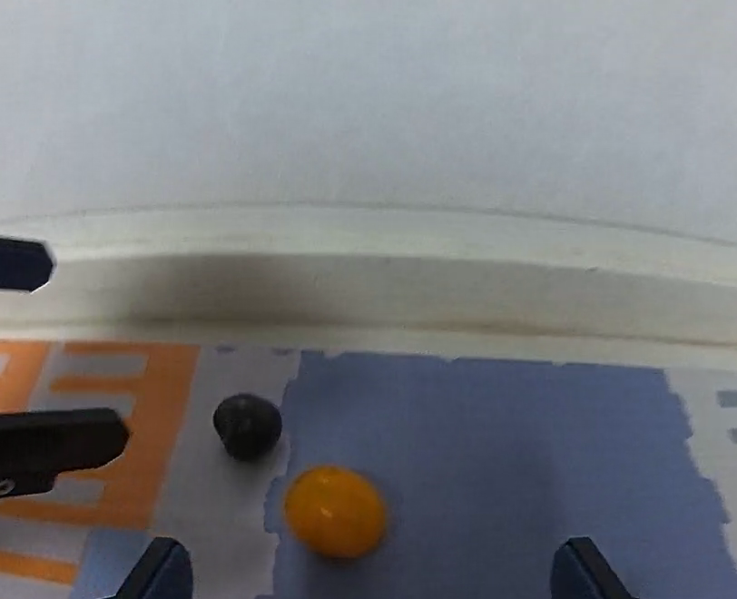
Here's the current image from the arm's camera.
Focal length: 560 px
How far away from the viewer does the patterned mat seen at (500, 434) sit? 9.1 in.
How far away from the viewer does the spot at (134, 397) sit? 9.5 in.
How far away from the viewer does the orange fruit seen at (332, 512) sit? 6.8 in.
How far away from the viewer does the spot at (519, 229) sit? 10.9 in.
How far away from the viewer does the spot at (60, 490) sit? 7.7 in.
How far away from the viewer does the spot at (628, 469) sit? 8.5 in.
